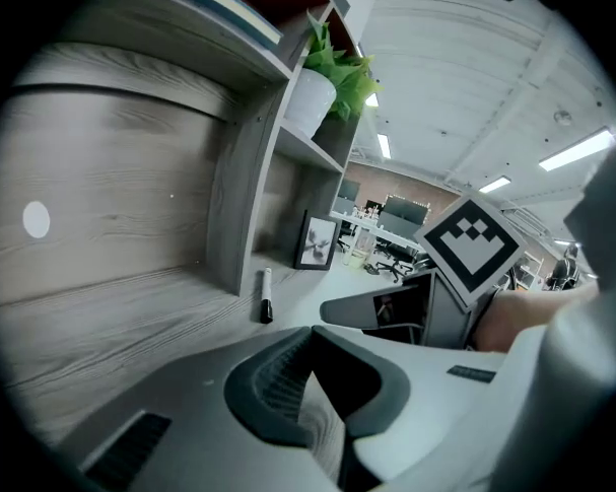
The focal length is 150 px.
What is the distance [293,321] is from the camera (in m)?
0.227

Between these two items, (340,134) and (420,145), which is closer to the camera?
(340,134)

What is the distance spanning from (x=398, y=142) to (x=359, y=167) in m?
1.569

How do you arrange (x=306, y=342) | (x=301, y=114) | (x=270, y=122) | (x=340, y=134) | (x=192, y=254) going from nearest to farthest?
1. (x=306, y=342)
2. (x=270, y=122)
3. (x=301, y=114)
4. (x=192, y=254)
5. (x=340, y=134)

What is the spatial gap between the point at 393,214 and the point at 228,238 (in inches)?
90.43

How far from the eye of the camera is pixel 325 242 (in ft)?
1.348

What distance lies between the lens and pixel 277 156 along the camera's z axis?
338 mm

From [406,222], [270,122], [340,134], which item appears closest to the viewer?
[270,122]

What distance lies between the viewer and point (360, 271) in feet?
7.872

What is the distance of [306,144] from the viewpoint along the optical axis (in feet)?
0.729

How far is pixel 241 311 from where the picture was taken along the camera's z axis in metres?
0.210

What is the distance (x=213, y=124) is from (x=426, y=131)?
3590mm

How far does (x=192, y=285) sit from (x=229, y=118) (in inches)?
11.44

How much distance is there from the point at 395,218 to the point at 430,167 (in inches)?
117.58

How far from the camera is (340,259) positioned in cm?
262.3

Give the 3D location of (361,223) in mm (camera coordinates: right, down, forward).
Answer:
(809, -338, 2218)

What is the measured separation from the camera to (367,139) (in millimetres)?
3259

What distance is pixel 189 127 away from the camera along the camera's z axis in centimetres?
16.6

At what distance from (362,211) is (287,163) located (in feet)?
7.331

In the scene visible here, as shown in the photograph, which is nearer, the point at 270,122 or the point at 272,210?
the point at 270,122

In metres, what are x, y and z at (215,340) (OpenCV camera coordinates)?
(-0.113, 0.116, 0.154)

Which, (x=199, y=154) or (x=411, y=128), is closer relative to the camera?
(x=199, y=154)

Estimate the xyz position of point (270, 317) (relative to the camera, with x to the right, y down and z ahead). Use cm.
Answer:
(-5.5, 10.3, 20.7)
